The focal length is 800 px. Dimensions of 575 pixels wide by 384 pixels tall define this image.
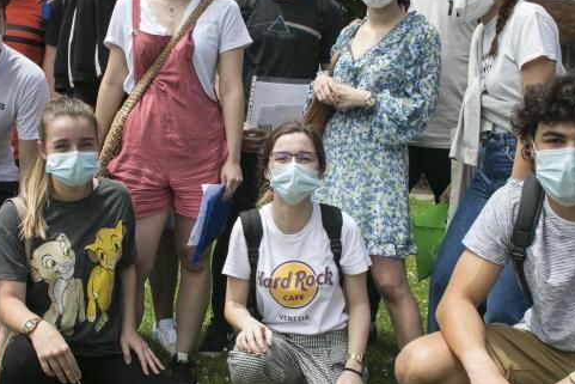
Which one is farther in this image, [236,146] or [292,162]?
[236,146]

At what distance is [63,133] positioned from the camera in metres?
3.20

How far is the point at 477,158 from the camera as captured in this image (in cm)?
370

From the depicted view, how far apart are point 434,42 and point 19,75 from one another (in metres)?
1.92

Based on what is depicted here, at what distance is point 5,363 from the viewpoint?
3.05 m

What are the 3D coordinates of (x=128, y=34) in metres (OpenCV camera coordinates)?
(-0.78, -0.77, 3.88)

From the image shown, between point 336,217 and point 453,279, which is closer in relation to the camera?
point 453,279

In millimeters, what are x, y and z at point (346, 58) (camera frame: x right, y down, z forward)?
(273, -636, 3901)

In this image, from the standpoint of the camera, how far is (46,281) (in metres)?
3.23

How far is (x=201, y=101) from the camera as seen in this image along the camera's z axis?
392 centimetres

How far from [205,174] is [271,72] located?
0.68 metres

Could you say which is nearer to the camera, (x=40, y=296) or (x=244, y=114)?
(x=40, y=296)

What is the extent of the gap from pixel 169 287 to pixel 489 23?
2.18 m

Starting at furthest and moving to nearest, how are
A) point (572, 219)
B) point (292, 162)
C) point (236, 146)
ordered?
point (236, 146) > point (292, 162) > point (572, 219)

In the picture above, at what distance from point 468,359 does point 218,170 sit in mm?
1695

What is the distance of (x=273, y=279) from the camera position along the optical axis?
3.44 m

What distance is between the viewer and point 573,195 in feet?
8.96

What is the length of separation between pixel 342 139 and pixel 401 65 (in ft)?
1.39

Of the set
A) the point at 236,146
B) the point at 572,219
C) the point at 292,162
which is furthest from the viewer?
the point at 236,146

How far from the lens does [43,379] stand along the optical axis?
3.08m

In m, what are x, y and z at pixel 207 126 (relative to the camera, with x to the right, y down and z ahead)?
(-0.40, -0.32, 3.94)

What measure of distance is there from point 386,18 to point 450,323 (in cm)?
163

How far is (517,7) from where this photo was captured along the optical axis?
3687mm
